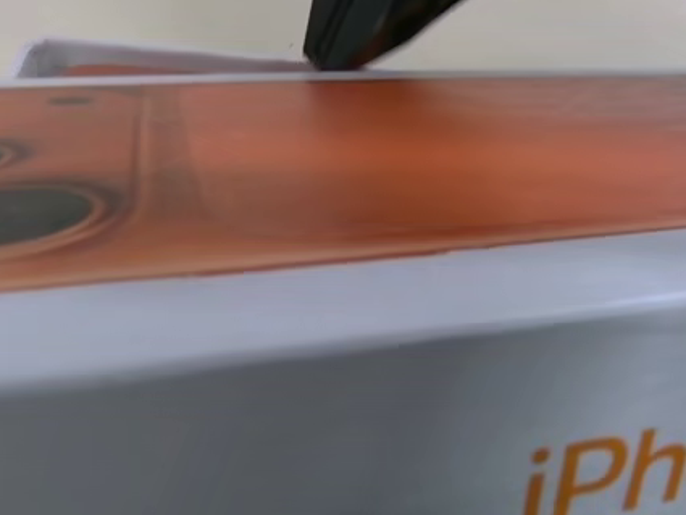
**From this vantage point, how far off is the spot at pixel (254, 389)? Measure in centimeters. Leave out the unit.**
4.5

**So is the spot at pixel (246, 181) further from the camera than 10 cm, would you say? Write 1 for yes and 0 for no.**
0

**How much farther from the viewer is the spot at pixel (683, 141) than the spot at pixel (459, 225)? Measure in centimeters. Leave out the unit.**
2.4

